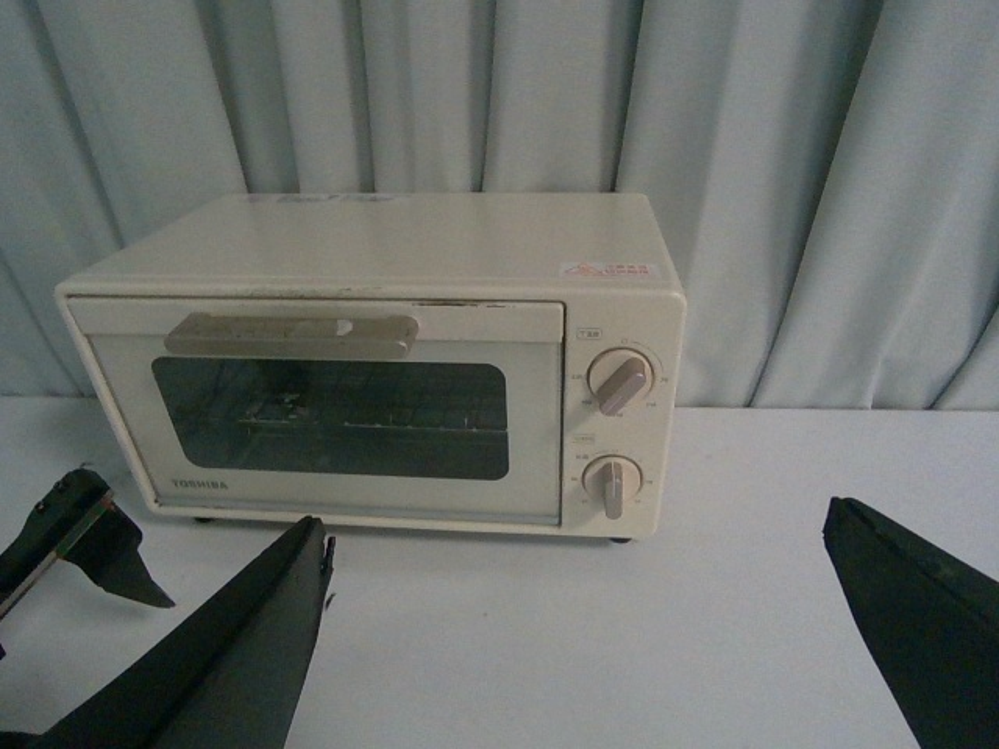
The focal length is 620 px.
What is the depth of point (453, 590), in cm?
41.7
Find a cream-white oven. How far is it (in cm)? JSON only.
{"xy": [448, 362], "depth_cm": 36.0}
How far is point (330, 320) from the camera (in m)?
0.339
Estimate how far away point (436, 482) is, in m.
0.409
